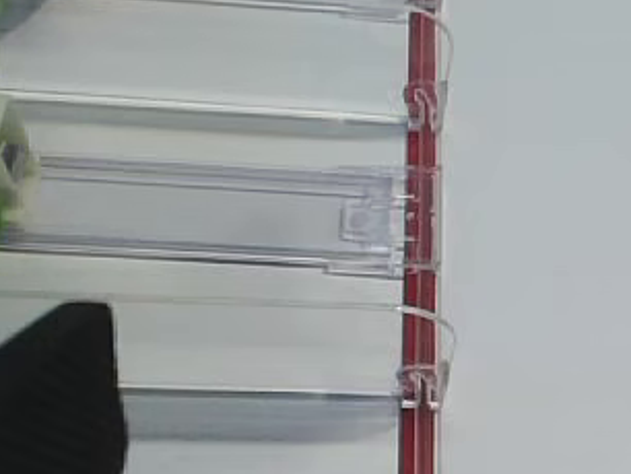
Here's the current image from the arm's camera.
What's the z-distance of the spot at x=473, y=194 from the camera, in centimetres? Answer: 34.0 cm
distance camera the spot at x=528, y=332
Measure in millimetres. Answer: 313 mm
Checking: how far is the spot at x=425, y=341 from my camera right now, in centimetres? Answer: 31.2 cm
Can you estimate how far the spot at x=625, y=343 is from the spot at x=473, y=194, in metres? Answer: 0.071 m
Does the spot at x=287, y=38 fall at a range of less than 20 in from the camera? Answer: yep
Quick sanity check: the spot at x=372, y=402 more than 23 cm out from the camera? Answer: yep
